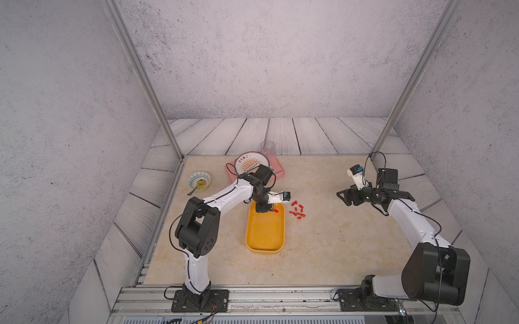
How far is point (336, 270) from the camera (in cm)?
82.0
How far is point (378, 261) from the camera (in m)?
0.842
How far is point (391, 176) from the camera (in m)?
0.670
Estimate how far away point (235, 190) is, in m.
0.615
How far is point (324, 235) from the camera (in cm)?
91.6
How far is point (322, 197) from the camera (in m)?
1.058
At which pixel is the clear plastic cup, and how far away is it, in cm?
(268, 147), 122.3 cm
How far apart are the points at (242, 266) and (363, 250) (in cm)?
51.7
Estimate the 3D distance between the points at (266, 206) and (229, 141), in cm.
53.8
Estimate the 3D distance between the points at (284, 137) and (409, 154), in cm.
62.0
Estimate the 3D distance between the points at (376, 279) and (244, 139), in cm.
89.0
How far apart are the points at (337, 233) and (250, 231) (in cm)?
39.5
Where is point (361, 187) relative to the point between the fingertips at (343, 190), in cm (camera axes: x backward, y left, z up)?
9.6, -3.3, 2.3
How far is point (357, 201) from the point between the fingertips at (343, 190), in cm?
10.6
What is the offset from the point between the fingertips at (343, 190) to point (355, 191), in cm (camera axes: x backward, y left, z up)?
10.8, -0.2, 0.8
